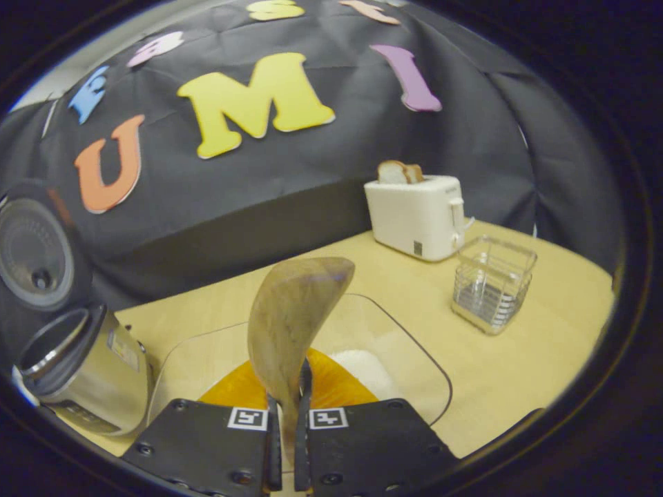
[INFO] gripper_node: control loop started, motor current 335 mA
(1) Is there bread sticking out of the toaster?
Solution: Yes, bread is sticking out of the top of the toaster.
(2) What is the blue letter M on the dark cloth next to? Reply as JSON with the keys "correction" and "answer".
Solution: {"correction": "The letter M is yellow, not blue.", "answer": "It is between the letters U and I."}
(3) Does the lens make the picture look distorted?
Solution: Yes, it is a wide fisheye view with curved lines and dark, rounded edges.
(4) Range to the wooden spoon located at <291, 324>? Use cm. Digits only.
Solution: 7.7
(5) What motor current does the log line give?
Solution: The log line gives a motor current of 335 mA.
